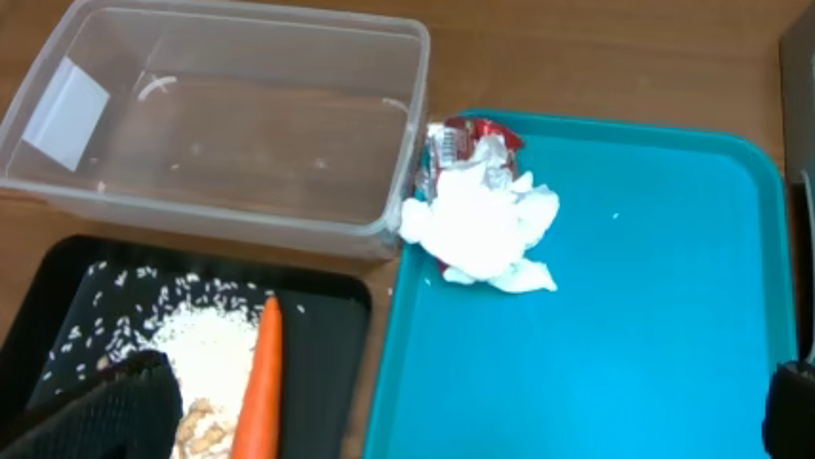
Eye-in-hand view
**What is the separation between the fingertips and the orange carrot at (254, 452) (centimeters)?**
41.2

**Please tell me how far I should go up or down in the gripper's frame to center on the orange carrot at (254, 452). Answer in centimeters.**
30.2 down

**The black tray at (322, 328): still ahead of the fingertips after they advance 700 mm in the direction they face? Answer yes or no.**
No.

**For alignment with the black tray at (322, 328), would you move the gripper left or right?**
left

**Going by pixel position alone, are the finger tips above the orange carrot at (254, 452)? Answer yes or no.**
Yes.

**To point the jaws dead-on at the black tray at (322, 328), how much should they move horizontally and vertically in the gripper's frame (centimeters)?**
12.0 left; 25.7 down

